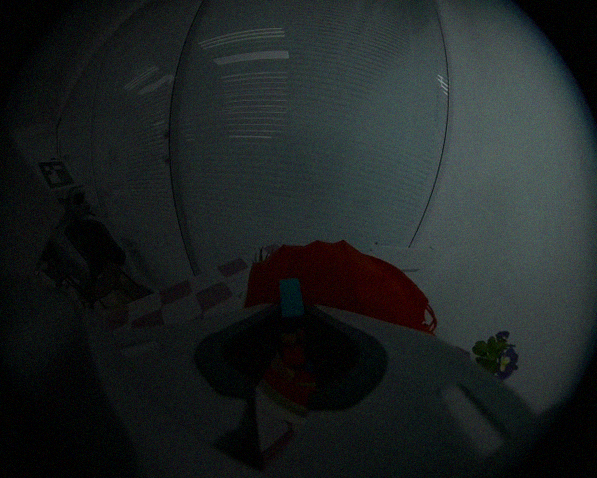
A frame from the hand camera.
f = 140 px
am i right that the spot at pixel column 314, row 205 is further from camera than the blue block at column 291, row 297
yes
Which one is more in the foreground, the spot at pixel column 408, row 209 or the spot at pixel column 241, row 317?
spot at pixel column 241, row 317
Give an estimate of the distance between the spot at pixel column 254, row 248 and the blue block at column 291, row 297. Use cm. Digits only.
55.0
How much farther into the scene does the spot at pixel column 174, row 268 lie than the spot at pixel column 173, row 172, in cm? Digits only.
26.1
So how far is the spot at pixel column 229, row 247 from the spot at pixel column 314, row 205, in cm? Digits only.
43.8
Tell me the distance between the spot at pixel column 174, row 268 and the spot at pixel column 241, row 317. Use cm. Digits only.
99.6
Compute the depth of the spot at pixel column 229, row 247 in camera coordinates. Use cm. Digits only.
62.8
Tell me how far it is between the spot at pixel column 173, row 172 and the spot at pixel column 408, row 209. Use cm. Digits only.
100.0
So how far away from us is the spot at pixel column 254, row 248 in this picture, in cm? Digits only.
62.0
